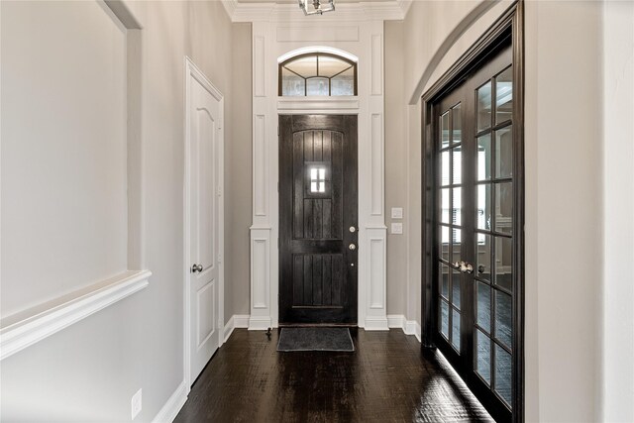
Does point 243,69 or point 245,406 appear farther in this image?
point 243,69

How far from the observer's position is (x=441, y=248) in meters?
3.00

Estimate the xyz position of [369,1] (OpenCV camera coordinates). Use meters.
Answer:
(0.55, -2.18, 3.59)

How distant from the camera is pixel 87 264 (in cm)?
147

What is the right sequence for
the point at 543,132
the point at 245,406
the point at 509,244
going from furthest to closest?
1. the point at 245,406
2. the point at 509,244
3. the point at 543,132

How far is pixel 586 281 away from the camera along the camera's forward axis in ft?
3.78

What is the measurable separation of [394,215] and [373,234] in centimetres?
31

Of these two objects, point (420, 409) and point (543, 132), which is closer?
point (543, 132)

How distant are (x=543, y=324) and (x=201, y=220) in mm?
2303

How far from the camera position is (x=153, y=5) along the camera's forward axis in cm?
189

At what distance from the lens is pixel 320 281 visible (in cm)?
377

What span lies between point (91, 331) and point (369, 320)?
109 inches

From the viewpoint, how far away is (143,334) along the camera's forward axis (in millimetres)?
1824

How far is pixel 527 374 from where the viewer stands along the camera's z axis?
63.1 inches

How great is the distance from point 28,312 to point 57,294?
17 centimetres

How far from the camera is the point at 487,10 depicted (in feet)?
6.40

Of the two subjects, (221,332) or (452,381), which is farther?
(221,332)

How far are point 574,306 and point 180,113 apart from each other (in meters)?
2.35

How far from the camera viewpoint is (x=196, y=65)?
260cm

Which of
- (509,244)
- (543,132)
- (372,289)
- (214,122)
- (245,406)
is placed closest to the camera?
(543,132)

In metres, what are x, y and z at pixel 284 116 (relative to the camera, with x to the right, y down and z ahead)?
(-0.35, -1.04, 3.76)

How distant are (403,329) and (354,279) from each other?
0.72m

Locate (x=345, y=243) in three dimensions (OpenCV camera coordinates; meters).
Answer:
(0.31, 0.34, 3.75)
